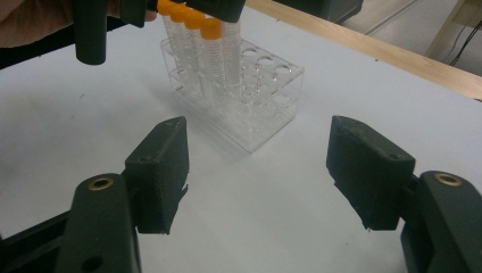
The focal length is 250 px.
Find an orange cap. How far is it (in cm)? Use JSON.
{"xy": [212, 24], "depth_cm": 21.4}
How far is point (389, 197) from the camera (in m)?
0.07
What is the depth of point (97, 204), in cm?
6.0
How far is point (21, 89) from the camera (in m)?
0.35
